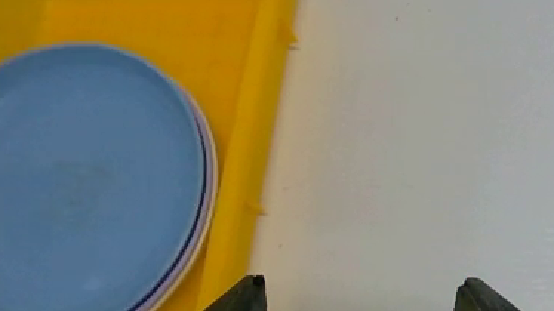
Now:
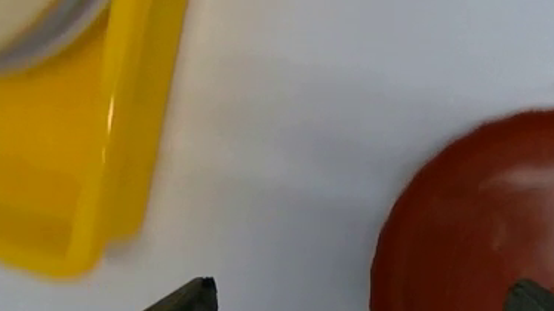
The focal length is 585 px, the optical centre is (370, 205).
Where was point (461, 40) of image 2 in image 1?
hidden
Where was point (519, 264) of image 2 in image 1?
out of view
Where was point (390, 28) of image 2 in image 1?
[419, 283]
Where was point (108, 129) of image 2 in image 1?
out of view
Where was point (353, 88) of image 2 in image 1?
out of view
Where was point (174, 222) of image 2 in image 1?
out of view
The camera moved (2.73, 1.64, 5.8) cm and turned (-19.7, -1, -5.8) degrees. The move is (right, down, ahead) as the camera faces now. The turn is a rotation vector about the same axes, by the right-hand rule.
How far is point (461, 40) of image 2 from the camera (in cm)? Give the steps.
Same point in image 1: hidden, so can't triangulate
Depth by eye: about 28.1 cm
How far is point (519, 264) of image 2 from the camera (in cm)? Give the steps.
Same point in image 1: out of view, so can't triangulate
Depth by eye: about 27.5 cm
